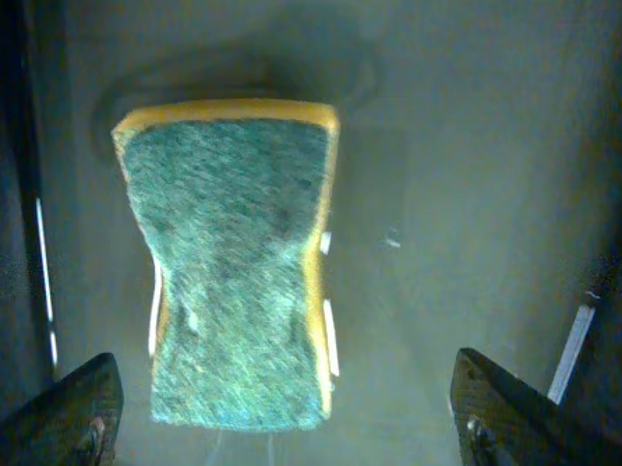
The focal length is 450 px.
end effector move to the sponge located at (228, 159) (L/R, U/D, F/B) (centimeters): left: 1.4, up: 3.7, forward: 3.2
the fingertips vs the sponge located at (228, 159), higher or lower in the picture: lower
